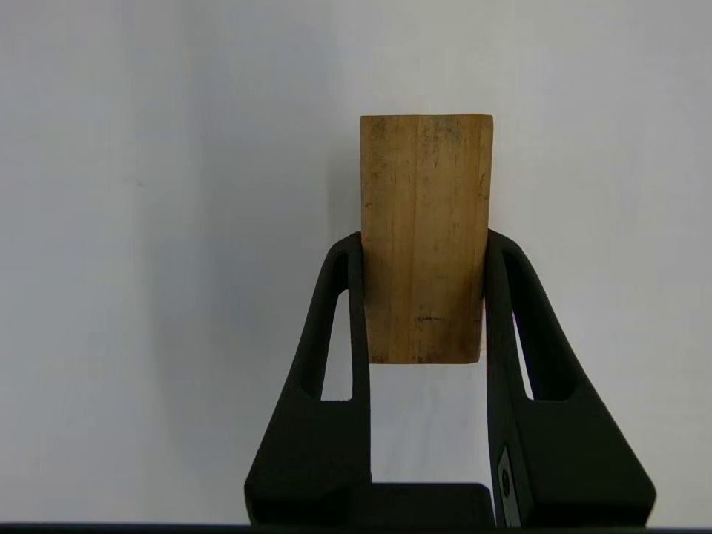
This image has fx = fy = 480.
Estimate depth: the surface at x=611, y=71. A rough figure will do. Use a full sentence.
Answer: Judging by eye, the surface at x=611, y=71 is 19 cm from the camera.
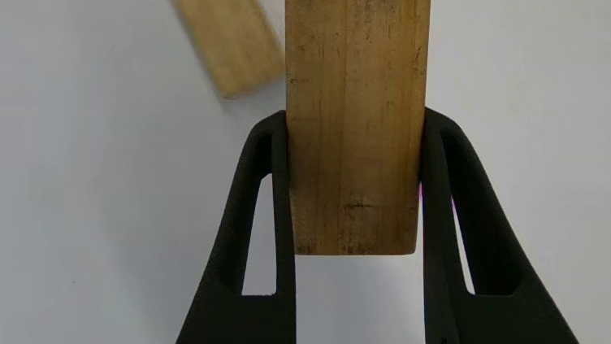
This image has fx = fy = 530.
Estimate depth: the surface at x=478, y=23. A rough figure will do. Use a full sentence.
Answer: Judging by eye, the surface at x=478, y=23 is 25 cm from the camera.
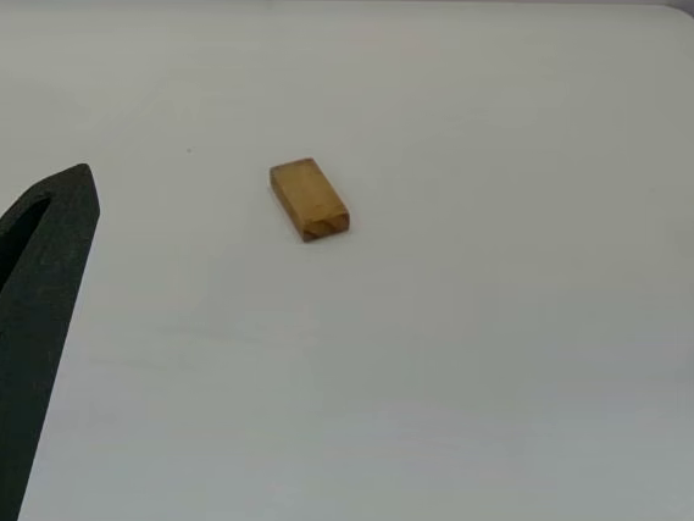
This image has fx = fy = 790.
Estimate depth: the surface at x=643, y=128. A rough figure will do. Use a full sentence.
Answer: Judging by eye, the surface at x=643, y=128 is 54 cm from the camera.
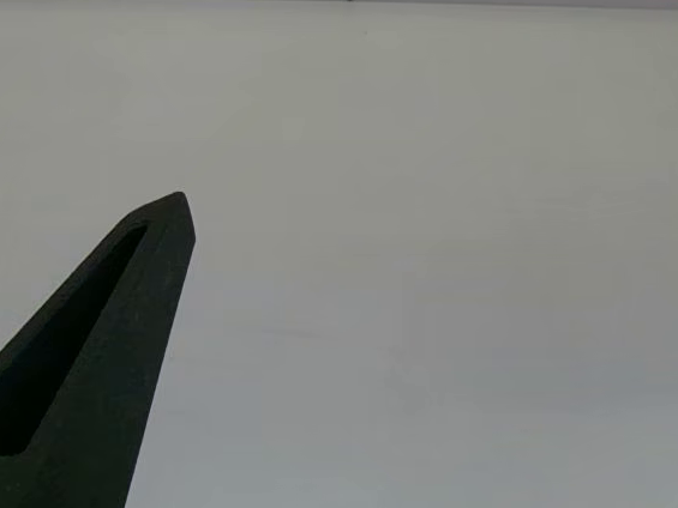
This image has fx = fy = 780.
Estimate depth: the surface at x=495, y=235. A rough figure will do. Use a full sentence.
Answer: Judging by eye, the surface at x=495, y=235 is 45 cm from the camera.
